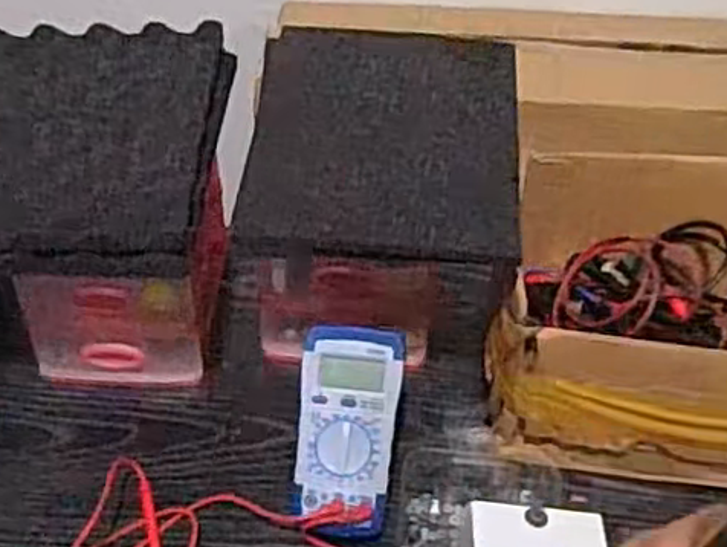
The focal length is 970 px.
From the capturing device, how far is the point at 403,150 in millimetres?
742

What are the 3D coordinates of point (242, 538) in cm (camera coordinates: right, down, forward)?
(-8.3, 18.1, 64.7)

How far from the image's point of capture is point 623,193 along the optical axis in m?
0.823

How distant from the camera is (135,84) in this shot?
74.4 centimetres

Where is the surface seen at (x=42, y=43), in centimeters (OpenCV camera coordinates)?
(-25.9, -18.3, 79.0)

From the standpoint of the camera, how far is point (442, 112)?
75.2 cm

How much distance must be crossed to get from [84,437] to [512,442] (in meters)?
0.317

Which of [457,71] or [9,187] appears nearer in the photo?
[9,187]

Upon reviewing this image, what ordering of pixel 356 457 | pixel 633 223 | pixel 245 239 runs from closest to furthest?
pixel 356 457 < pixel 245 239 < pixel 633 223

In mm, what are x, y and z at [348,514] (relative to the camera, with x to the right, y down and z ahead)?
(-10, 162, 643)

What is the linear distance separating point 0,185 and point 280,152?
20.2 centimetres

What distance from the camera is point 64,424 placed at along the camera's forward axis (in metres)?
0.718

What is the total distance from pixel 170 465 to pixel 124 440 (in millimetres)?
44

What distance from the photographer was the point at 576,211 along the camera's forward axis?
0.836m

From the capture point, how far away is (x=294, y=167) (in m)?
0.735

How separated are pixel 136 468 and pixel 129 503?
2.8cm

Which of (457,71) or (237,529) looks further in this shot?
(457,71)

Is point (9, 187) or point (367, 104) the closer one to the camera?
point (9, 187)

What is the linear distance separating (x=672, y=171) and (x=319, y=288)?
0.297 metres

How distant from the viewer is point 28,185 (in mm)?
667

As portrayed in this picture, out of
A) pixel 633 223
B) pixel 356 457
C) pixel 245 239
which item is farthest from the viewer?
pixel 633 223

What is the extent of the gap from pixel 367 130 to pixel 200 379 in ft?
0.762

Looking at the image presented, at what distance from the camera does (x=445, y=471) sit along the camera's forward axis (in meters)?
0.692
